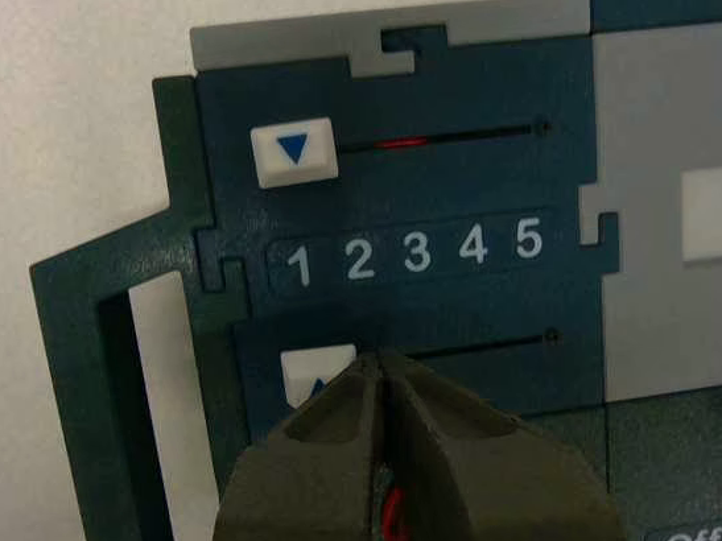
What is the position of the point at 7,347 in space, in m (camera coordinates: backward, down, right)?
(-0.224, 0.031, -0.143)

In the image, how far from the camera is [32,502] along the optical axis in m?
0.235

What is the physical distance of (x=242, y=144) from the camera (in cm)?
13.9

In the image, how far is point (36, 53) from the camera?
0.210 m

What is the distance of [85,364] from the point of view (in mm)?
144

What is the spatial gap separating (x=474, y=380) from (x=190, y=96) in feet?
0.339

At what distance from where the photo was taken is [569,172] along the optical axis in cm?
15.1

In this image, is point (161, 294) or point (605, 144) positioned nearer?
point (605, 144)

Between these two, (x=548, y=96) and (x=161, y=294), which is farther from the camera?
(x=161, y=294)

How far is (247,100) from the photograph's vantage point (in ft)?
0.452

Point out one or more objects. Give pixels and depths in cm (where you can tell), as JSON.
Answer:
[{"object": "top slider", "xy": [292, 152], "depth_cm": 12.7}, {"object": "bottom slider", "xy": [314, 371]}]

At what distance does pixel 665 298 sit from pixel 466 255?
5.9cm

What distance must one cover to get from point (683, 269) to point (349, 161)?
97 mm

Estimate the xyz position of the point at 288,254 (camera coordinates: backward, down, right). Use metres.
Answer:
(-0.145, -0.004, -0.019)

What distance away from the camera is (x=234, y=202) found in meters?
0.141

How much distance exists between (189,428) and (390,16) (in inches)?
7.04

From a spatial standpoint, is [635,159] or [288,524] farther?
[635,159]

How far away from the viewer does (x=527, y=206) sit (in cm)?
15.1
